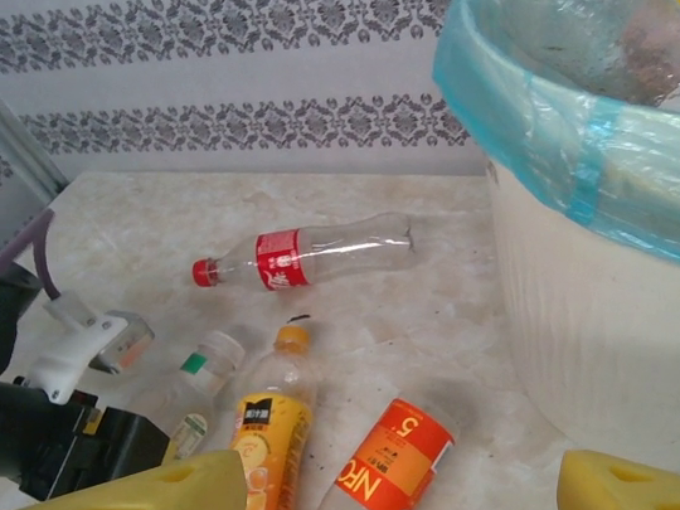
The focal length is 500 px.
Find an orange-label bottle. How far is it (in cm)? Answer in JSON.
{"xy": [392, 467], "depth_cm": 33.8}
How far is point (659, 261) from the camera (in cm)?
18.7
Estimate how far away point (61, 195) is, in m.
0.778
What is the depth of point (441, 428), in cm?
35.4
